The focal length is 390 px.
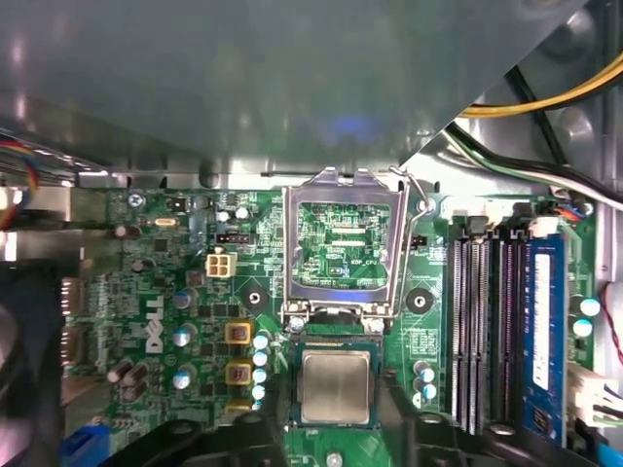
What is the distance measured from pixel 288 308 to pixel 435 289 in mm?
68

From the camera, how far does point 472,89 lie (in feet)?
0.26

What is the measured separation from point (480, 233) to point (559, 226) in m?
0.05

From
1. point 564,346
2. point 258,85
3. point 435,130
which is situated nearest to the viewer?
point 258,85

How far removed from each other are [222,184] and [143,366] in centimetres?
9.2

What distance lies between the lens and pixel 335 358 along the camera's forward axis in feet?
0.56

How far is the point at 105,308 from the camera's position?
17.9 cm

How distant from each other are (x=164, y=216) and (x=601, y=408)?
0.20 m

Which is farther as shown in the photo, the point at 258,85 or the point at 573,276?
the point at 573,276

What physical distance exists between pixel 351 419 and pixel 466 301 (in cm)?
7.4

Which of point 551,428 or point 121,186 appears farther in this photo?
point 121,186

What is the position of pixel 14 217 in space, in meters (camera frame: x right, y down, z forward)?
(-0.104, -0.007, 0.133)

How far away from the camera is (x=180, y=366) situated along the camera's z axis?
178mm

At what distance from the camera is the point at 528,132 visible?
0.609ft

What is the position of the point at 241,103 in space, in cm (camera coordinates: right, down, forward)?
(-1.7, -3.2, 9.1)

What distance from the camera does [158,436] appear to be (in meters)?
0.10

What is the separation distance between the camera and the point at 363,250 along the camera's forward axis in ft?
0.58

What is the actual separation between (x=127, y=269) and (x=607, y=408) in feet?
0.69

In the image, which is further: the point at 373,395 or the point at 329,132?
the point at 373,395

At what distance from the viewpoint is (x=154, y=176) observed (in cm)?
18.4

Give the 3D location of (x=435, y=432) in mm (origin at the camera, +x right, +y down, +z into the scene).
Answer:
(35, 54, 107)

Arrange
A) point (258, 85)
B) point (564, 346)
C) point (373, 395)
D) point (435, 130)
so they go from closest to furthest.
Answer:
point (258, 85)
point (435, 130)
point (564, 346)
point (373, 395)

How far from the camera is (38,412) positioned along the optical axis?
12.5 cm
